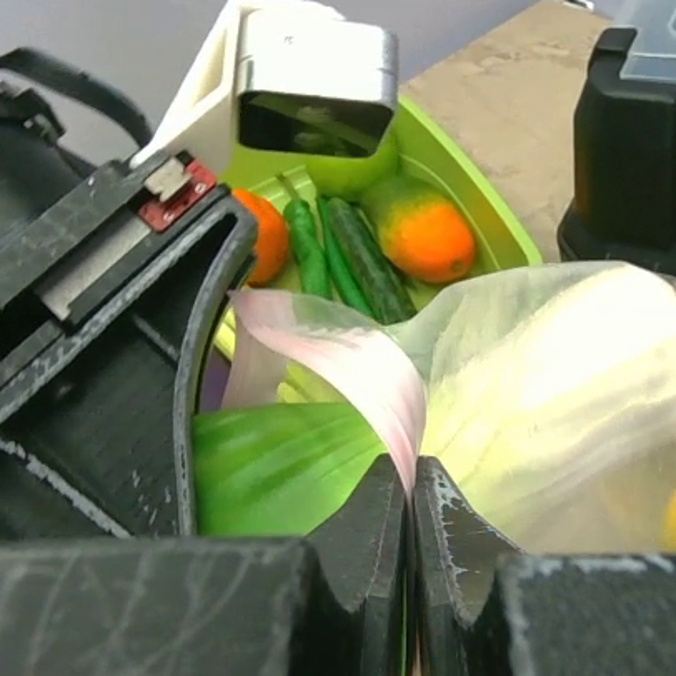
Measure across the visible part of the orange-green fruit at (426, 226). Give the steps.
Actual span ≈ 6.3 cm
Opposite edges: (381, 249), (459, 211)
Span in pixels = √((459 - 381)² + (249 - 211)²) = 87 px
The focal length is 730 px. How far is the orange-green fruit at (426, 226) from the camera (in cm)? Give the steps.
Distance = focal length × actual span / span in pixels = 730 × 6.3 / 87 = 52.9 cm
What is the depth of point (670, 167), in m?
0.324
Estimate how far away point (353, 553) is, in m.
0.086
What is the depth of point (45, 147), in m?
0.186
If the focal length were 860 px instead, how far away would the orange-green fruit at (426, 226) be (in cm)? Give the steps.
Distance = focal length × actual span / span in pixels = 860 × 6.3 / 87 = 62.3 cm
